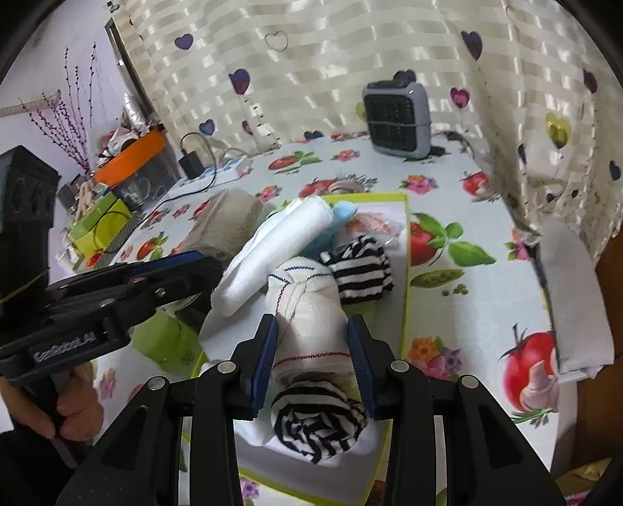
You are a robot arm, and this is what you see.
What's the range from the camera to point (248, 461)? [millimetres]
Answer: 132 mm
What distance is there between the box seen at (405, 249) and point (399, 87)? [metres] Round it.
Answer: 0.26 m
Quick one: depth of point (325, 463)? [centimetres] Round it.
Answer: 12 cm
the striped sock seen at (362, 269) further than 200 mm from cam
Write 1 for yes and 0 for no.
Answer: 0
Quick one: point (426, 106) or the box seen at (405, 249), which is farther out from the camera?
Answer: point (426, 106)
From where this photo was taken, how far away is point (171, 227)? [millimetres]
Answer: 447 mm
